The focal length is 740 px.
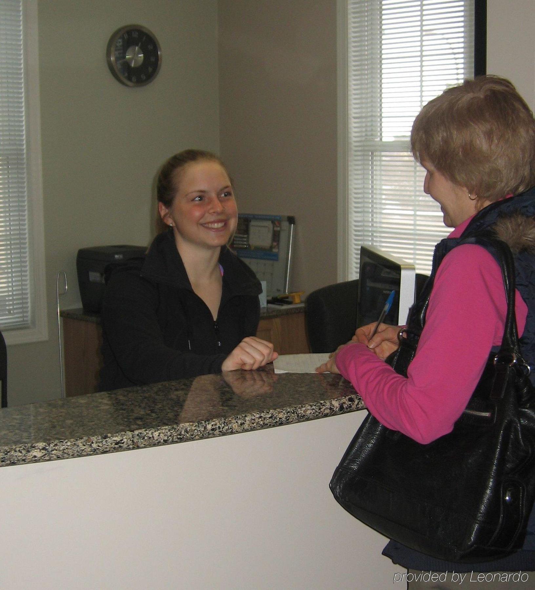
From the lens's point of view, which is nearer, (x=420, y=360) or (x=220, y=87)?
(x=420, y=360)

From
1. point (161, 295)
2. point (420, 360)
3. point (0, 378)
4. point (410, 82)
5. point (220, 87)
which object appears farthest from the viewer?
point (220, 87)

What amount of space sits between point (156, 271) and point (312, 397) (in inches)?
37.6

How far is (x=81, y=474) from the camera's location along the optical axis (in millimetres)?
1076

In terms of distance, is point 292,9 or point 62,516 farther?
point 292,9

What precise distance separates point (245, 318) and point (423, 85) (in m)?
2.11

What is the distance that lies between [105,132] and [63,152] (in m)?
0.30

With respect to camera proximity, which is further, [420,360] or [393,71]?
[393,71]

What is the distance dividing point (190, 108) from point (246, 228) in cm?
83

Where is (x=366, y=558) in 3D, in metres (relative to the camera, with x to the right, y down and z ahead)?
(0.18, 0.49, 1.38)

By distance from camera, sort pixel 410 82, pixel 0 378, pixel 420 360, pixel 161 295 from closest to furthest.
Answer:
pixel 420 360 < pixel 161 295 < pixel 0 378 < pixel 410 82

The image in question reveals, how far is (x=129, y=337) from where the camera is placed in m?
1.91

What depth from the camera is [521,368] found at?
3.11ft

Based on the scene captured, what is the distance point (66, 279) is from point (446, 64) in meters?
2.31

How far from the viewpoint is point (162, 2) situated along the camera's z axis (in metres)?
4.43

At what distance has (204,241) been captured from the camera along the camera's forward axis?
2170 millimetres

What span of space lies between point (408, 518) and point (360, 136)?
10.8 feet

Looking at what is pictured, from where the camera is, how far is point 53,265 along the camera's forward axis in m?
4.09

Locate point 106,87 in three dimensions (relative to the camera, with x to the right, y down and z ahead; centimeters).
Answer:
(-92, -119, 424)

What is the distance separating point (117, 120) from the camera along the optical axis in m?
4.31

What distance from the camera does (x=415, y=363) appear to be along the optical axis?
100 cm

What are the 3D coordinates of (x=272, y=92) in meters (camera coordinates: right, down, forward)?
(0.03, -1.22, 4.46)

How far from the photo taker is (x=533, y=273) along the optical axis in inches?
39.0
